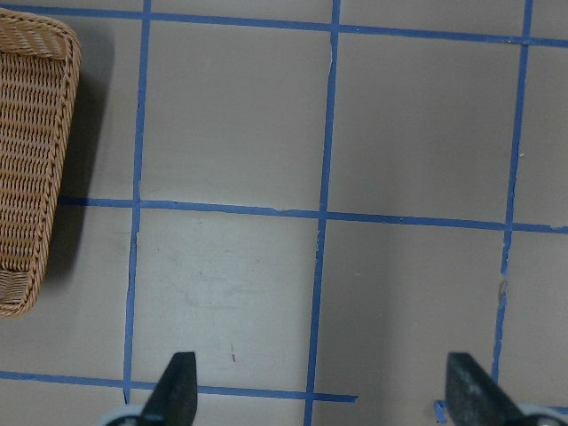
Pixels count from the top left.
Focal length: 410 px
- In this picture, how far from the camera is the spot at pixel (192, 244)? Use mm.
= 535
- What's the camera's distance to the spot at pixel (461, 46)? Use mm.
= 524
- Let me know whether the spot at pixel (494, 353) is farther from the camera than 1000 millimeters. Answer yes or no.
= no
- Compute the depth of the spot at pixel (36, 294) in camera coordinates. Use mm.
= 490
